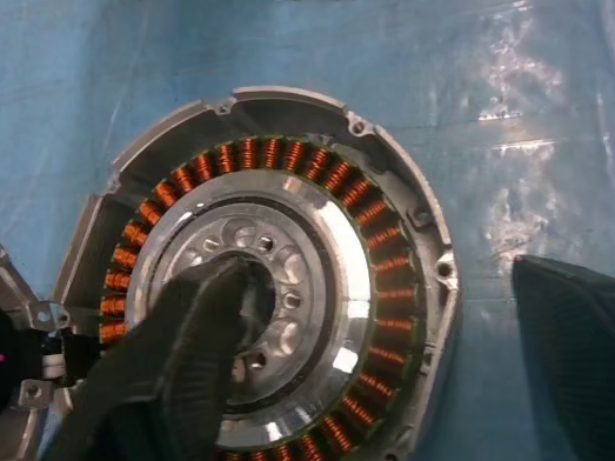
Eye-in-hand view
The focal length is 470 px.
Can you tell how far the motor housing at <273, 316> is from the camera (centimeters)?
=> About 10.1 centimeters.
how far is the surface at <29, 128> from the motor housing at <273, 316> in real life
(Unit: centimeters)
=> About 14.8 centimeters.
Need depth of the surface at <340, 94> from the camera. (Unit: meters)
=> About 0.135 meters.
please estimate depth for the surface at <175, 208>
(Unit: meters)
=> About 0.115 meters.
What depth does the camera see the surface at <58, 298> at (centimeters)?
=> About 12.0 centimeters.
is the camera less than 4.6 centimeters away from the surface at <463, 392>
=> No.
